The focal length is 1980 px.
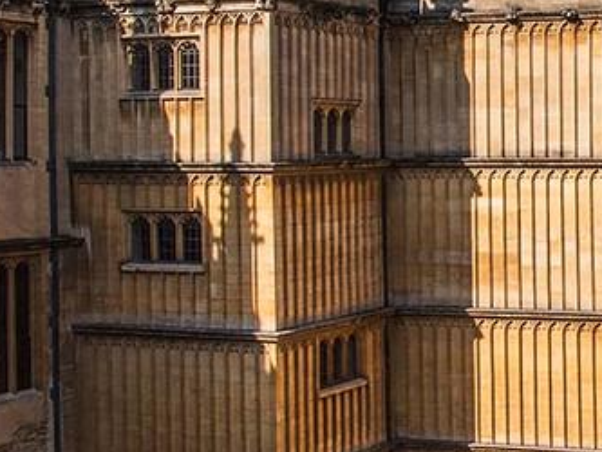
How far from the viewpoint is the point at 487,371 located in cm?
2722

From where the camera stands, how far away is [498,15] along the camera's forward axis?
26.7m

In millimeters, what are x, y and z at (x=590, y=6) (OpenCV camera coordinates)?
(3786, -2918, 26179)

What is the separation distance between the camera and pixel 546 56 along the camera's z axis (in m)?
26.5

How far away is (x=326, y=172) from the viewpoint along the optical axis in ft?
85.0

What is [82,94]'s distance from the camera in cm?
2622

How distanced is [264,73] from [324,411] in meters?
4.49

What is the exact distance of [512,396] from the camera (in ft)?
88.8

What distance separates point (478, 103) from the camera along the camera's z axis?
27.0 metres

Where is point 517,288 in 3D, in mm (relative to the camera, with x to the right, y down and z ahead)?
(2910, 834, 26923)

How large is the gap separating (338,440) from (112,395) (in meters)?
2.91

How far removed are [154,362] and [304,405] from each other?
1962 mm

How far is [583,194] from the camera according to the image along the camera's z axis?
86.7 ft

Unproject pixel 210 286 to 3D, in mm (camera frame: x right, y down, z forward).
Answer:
(-1072, 761, 25470)

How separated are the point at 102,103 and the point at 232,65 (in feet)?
6.50

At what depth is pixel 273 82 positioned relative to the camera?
2481 cm

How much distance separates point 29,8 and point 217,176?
309 cm

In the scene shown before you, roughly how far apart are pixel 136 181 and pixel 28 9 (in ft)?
8.00
